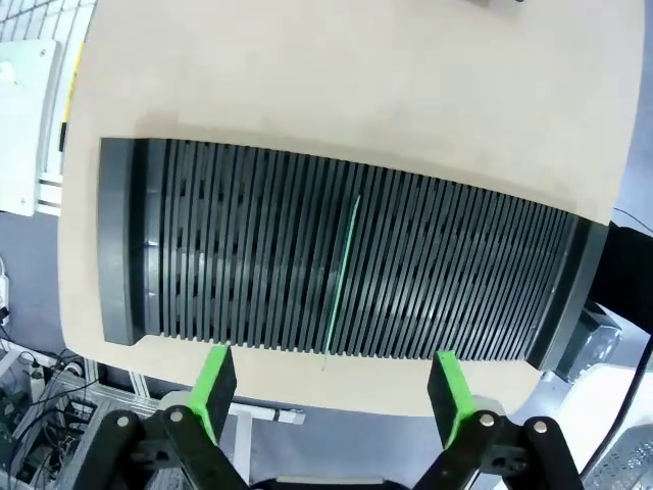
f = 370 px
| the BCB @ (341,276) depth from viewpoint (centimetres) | 31.7 |
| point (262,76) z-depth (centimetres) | 27.7 |
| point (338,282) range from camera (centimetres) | 31.9 |
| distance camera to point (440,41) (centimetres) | 27.9 |
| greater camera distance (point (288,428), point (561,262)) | point (288,428) |
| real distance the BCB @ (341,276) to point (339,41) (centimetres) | 20.4 |
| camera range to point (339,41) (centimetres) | 27.3 |
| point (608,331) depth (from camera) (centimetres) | 107.2 |
